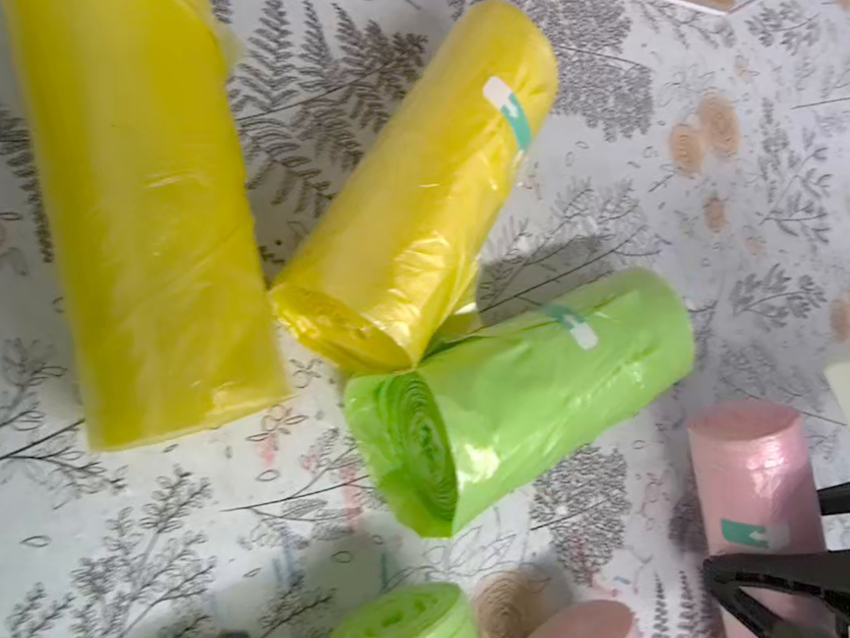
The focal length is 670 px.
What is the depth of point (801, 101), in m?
0.475
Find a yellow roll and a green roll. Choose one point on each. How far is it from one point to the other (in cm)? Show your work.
Yellow roll: pixel (120, 63), depth ~ 16.8 cm
Green roll: pixel (461, 428), depth ~ 20.5 cm
Offset across the image ~ 12.6 cm
Depth offset = 20.5 - 16.8 = 3.7 cm
Distance = sqrt(offset across the image**2 + depth offset**2) = sqrt(12.6**2 + 3.7**2) = 13.1 cm
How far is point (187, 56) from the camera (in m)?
0.179
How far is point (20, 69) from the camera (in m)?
0.172
